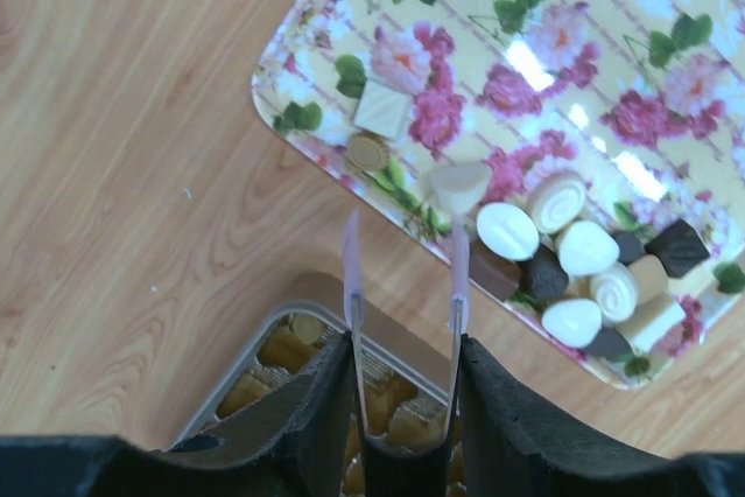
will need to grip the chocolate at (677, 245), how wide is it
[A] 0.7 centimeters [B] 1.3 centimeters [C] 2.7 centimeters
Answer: C
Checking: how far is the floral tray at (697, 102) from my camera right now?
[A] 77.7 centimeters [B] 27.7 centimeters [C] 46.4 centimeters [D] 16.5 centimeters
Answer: B
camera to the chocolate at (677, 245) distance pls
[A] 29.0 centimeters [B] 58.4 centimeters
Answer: A
